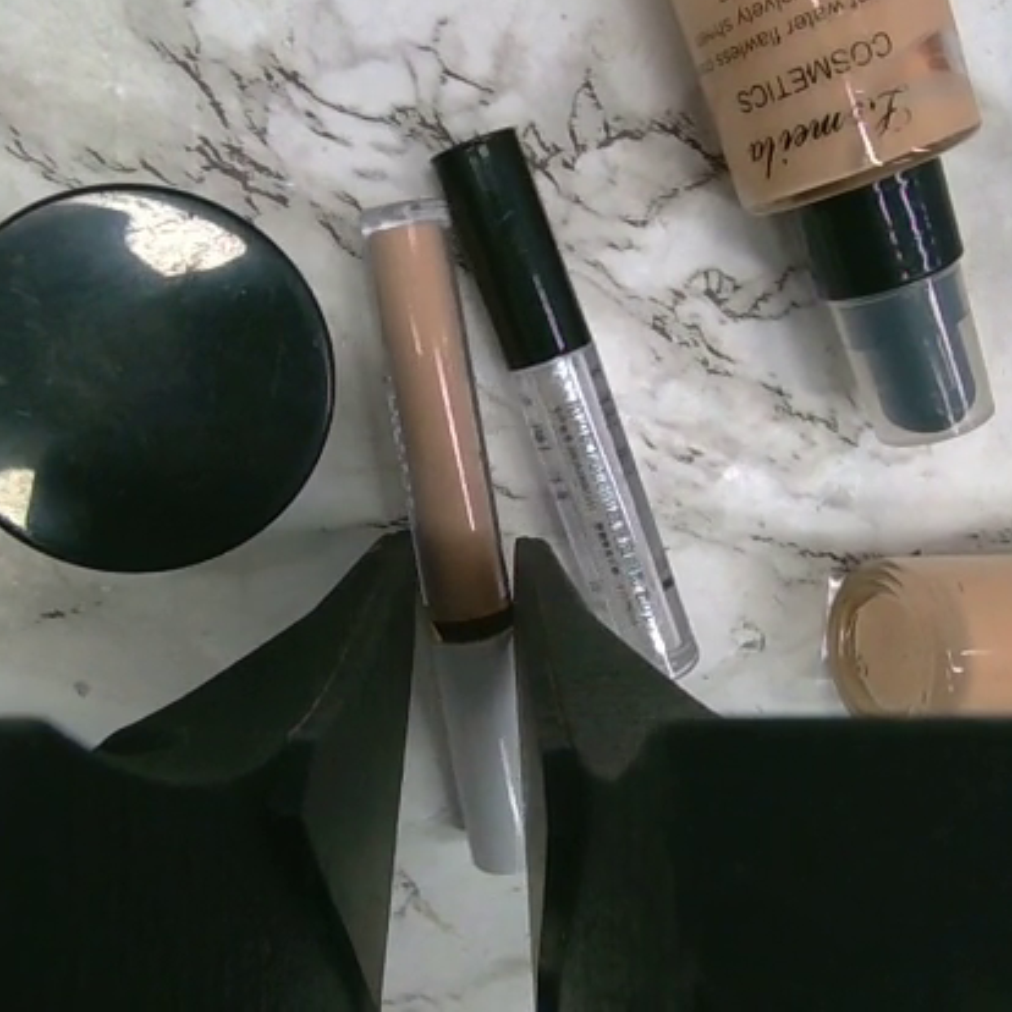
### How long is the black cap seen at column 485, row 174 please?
It measures roughly 34 millimetres.

